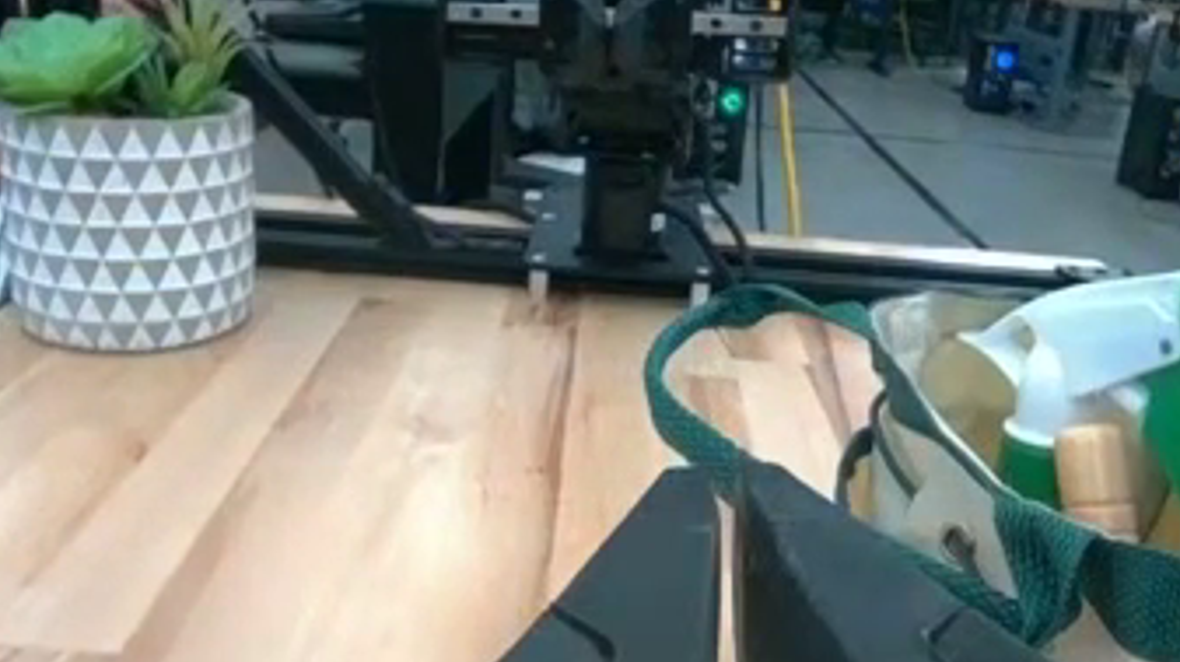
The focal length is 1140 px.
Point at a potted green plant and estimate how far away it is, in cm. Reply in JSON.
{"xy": [124, 120], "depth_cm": 56.5}
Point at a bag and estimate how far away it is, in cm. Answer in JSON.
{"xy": [1174, 646], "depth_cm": 19.7}
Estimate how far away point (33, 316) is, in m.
0.604
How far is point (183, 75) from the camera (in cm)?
60.6
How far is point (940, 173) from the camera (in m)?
4.997
